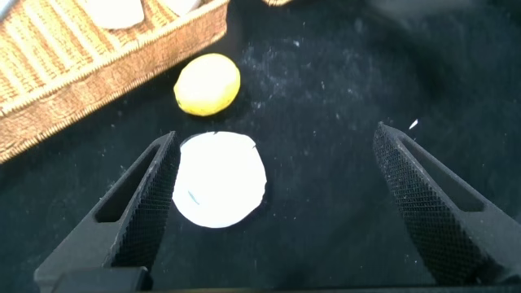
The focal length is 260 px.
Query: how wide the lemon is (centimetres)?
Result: ~8.0 centimetres
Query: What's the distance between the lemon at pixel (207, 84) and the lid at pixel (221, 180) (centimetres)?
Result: ~10.6 centimetres
